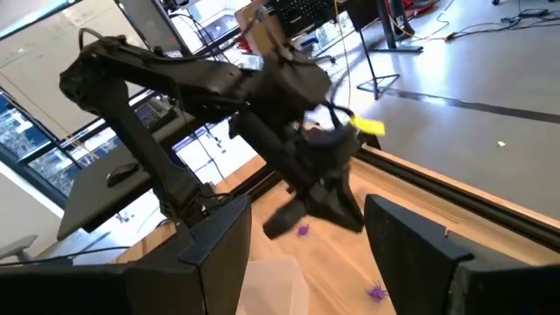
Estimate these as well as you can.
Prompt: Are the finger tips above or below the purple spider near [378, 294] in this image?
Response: above

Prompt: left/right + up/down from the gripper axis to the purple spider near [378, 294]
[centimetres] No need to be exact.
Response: right: 12 cm, then down: 26 cm

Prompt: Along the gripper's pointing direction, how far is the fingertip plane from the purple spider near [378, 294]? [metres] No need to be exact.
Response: 0.20 m

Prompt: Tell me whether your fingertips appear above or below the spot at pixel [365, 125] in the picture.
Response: below

